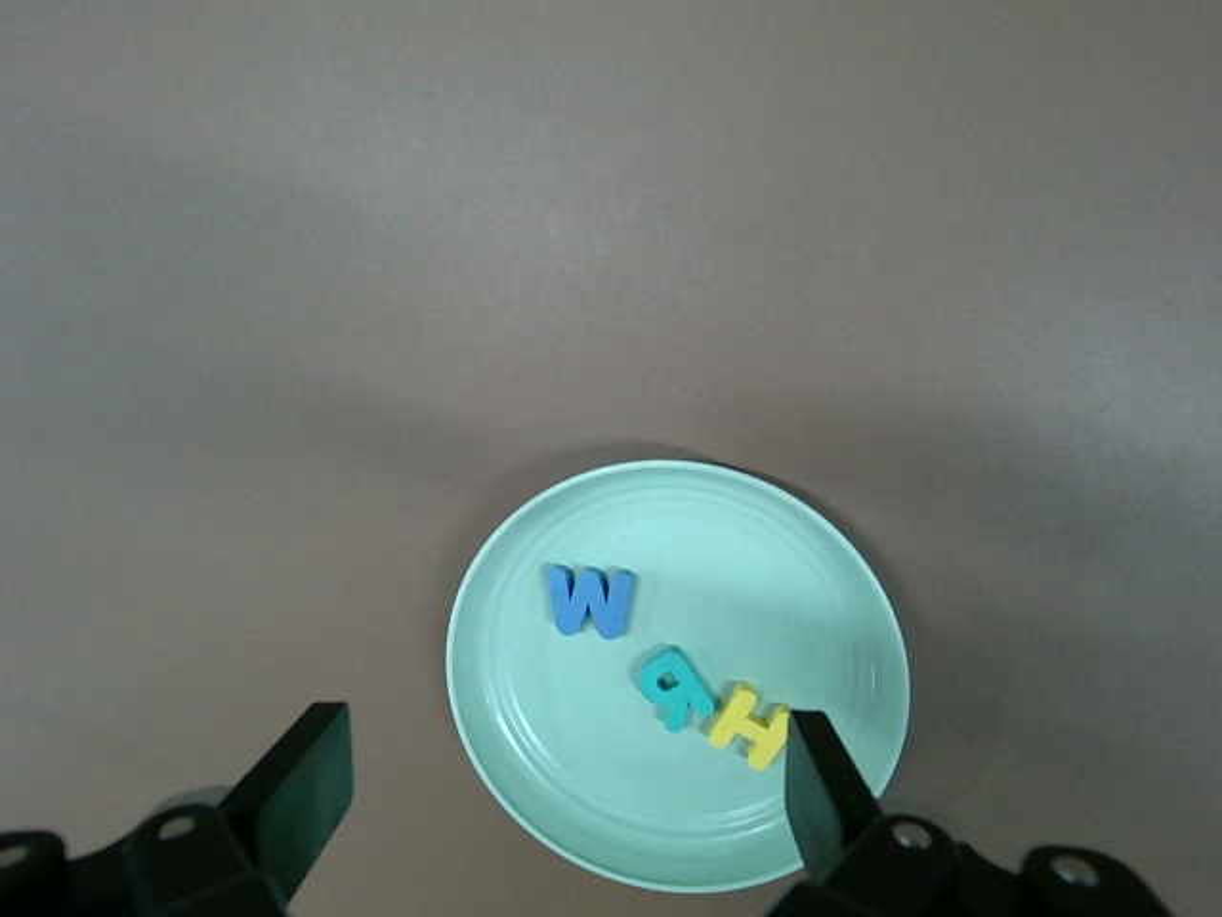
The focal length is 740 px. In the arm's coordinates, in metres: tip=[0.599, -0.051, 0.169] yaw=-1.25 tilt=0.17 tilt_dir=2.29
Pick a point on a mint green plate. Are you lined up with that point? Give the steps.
Mint green plate: at (749, 581)
Where the gripper would land: (655, 547)
Gap right in the picture: about 0.041 m
Gap up in the picture: about -0.015 m
Picture right, in the arm's axes = (cos(yaw), sin(yaw)) = (cos(-1.25), sin(-1.25)) = (0.315, -0.949)
Picture up, in the arm's axes = (-sin(yaw), cos(yaw)) = (0.949, 0.315)
Move = gap right * picture right + gap up * picture up = 0.041 * (0.315, -0.949) + (-0.015) * (0.949, 0.315) = (-0.001, -0.044) m
New position = tip + move = (0.599, -0.051) + (-0.001, -0.044) = (0.598, -0.095) m
Length of the move = sqrt((-0.001)^2 + (-0.044)^2) = 0.044 m
Lined up (within 0.02 m)? 0.044 >= 0.02, so no
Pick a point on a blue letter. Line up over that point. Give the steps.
Blue letter: at (587, 597)
Where the gripper would land: (655, 547)
Gap right in the picture: about -0.031 m
Gap up in the picture: about -0.022 m
Picture right, in the arm's axes = (cos(yaw), sin(yaw)) = (cos(-1.25), sin(-1.25)) = (0.315, -0.949)
Picture up, in the arm's axes = (-sin(yaw), cos(yaw)) = (0.949, 0.315)
Move = gap right * picture right + gap up * picture up = -0.031 * (0.315, -0.949) + (-0.022) * (0.949, 0.315) = (-0.031, 0.022) m
New position = tip + move = (0.599, -0.051) + (-0.031, 0.022) = (0.568, -0.029) m
Length of the move = sqrt((-0.031)^2 + 0.022^2) = 0.038 m
Lined up before the move (within 0.02 m)? 0.038 >= 0.02, so no
